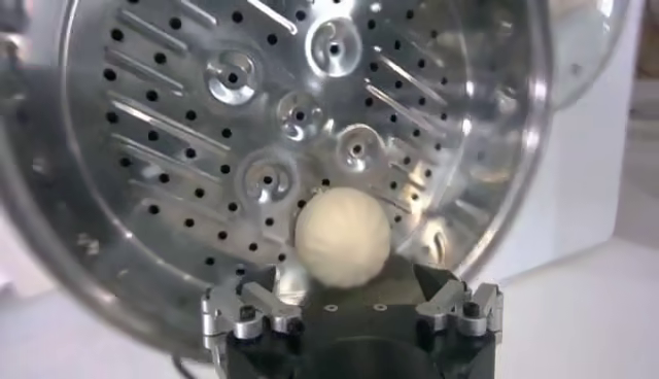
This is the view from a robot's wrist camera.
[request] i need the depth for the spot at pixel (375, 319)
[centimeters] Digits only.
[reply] 15.3
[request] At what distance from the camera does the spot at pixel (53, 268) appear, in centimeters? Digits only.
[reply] 15.5
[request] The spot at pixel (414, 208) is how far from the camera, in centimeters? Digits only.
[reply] 28.6
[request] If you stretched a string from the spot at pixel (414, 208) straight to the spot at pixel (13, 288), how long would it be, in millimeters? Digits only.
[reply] 405
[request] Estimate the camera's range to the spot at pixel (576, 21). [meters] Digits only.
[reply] 0.458
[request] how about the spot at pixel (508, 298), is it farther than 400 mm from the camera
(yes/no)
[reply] Yes
